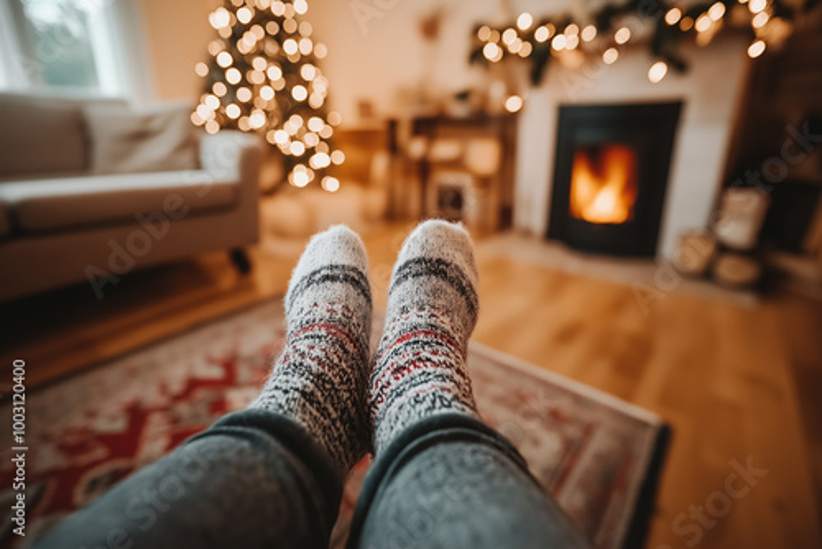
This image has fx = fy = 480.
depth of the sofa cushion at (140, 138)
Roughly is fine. 2.0 m
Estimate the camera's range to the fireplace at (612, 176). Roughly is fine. 2.3 m
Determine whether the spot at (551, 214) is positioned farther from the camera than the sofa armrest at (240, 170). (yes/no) Yes
